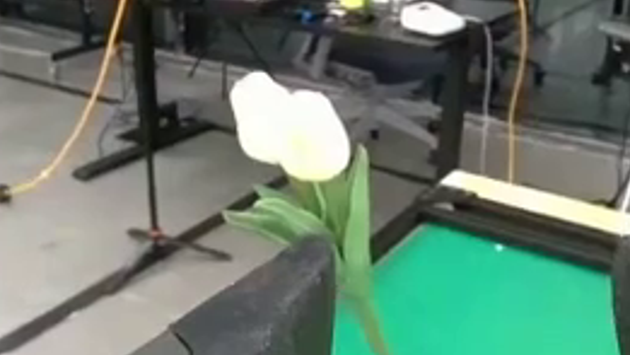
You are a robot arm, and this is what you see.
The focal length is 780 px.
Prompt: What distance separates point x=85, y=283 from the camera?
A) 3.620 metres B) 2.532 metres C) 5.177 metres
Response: B)

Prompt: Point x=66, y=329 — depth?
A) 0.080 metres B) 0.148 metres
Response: A)

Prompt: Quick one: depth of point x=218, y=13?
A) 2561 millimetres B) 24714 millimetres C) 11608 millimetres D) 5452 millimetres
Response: A)

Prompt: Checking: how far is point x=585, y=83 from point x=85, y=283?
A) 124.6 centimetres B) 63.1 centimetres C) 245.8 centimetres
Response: C)

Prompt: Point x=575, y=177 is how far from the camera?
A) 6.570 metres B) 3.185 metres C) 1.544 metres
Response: B)

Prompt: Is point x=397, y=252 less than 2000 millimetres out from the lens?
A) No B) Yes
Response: B)

